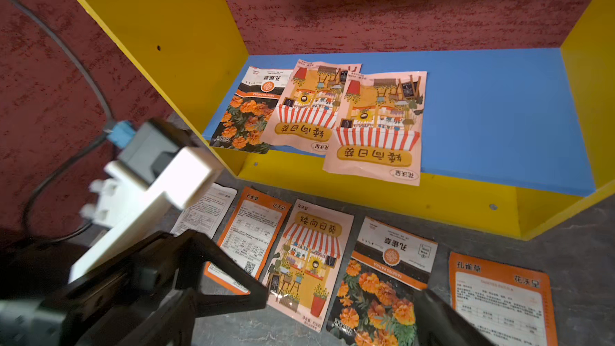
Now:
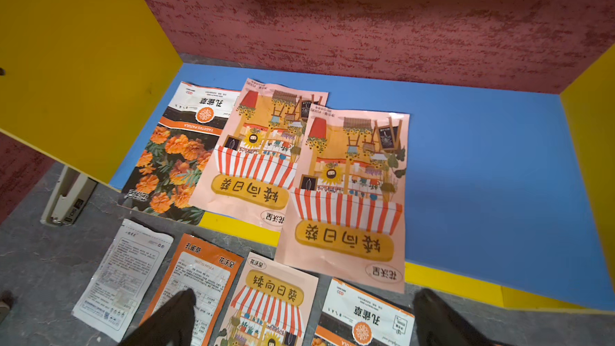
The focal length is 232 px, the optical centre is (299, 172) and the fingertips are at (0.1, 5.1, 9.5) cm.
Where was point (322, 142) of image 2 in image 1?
[357, 97]
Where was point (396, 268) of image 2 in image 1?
[414, 171]
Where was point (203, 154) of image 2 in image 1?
[268, 111]
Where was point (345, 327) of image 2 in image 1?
[376, 252]
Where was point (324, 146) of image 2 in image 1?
[358, 99]
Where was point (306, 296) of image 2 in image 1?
[343, 230]
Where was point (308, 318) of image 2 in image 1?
[345, 246]
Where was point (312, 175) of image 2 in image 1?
[349, 119]
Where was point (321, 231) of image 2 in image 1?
[356, 151]
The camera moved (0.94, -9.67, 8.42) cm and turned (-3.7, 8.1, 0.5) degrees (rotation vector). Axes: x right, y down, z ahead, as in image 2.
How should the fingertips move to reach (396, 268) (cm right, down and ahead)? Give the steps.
Same point in image 1: (414, 171)
Lens distortion: small
Without the rotation = (414, 171) rotated by (3.7, -8.1, -0.5) degrees = (376, 156)
Parallax in y = 156 - 268 = -112 px
Pixels from centre = 156 - 172 = -16 px
Depth = (focal length * move down - pixels from centre * move ahead) / parallax = (232 * (-9.67) - (-16) * 8.42) / (-112) = (-2243.44 - (-134.72)) / (-112) = -2108.72 / (-112) = 18.8 cm
Right of the camera: about 7.9 cm
Down from the camera: about 7.2 cm
Offset = (right, down, depth) - fingertips = (7.9, 7.2, 18.8) - (0.1, 5.1, 9.5) = (7.8, 2.1, 9.3) cm
Between the fingers? no
